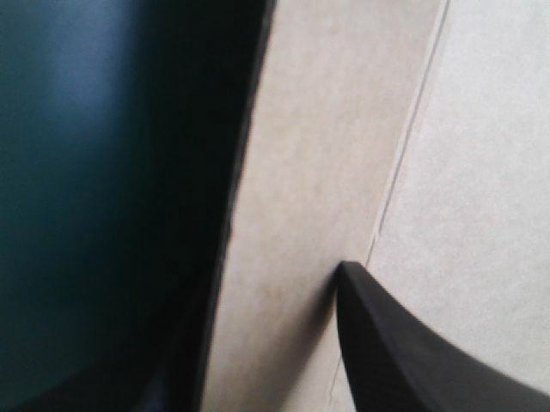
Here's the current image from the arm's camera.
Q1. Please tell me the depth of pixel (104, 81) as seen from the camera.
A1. about 10.0 centimeters

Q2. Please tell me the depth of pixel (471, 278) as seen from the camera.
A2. about 19.9 centimeters

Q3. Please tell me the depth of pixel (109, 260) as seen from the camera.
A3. about 11.2 centimeters

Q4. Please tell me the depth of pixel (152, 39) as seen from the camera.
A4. about 10.0 centimeters

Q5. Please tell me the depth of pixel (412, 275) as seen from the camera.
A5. about 17.7 centimeters

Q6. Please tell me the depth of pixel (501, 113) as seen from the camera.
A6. about 17.2 centimeters

